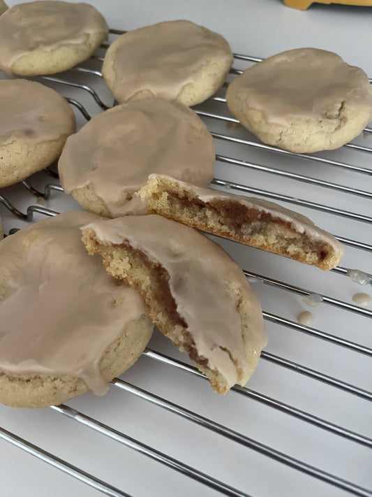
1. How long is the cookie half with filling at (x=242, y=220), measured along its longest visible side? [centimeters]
7.5 centimetres.
